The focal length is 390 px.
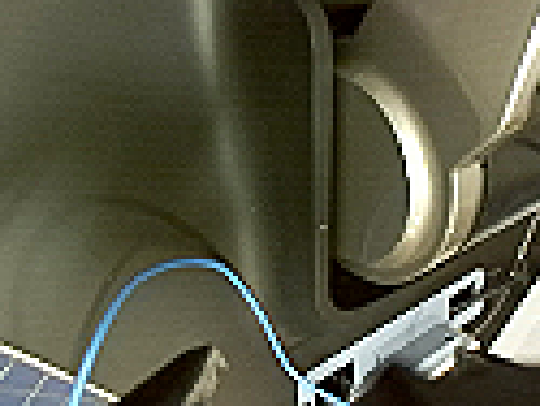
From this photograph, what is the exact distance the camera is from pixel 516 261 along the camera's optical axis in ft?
1.333

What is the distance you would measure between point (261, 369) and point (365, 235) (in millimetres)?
124

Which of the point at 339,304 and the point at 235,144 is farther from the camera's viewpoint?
the point at 339,304

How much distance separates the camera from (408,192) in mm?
161

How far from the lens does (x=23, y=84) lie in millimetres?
149

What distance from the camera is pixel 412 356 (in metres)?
0.315

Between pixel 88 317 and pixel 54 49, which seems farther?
pixel 88 317

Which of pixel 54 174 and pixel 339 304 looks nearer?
pixel 54 174

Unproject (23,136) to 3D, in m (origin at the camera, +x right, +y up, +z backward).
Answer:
(-0.098, 0.027, -0.152)

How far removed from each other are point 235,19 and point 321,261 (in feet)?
0.418

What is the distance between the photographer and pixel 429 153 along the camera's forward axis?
155 mm

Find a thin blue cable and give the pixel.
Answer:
[196, 265]

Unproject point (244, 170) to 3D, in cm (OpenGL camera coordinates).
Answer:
(-1.3, 1.7, -20.2)

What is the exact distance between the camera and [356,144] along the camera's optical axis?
0.178 meters

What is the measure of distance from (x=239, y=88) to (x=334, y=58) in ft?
0.151

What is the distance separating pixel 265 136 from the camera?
7.57 inches

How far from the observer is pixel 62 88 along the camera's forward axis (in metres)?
0.156

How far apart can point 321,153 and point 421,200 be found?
0.162ft
